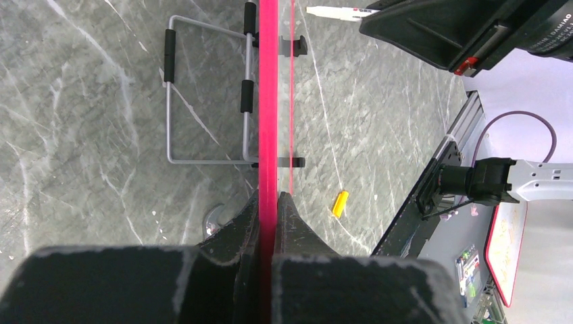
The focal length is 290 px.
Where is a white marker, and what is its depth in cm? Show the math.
Pixel: (344, 13)
Edge pixels: (306, 12), (369, 15)
Size in pixels = sqrt((369 - 306)^2 + (15 - 12)^2) = 63 px
Physical size ≈ 5.2 cm
Depth = focal length * physical size / size in pixels = 290 * 5.2 / 63 = 23.9 cm
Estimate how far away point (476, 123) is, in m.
0.765
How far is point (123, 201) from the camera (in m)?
0.282
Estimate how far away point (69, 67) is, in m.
0.253
